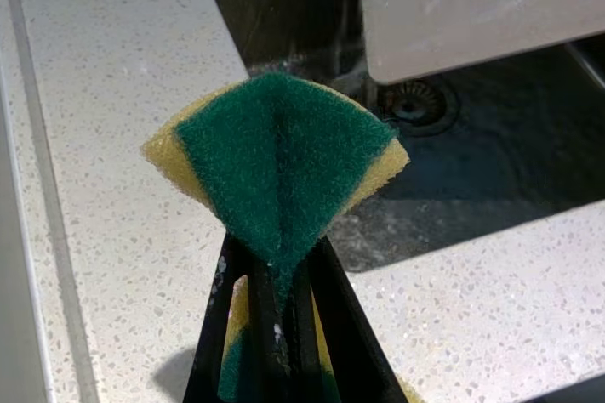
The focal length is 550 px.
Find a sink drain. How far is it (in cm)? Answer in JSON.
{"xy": [419, 103], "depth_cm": 69.5}
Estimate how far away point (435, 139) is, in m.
0.667
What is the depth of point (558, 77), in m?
0.708
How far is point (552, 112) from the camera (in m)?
0.682
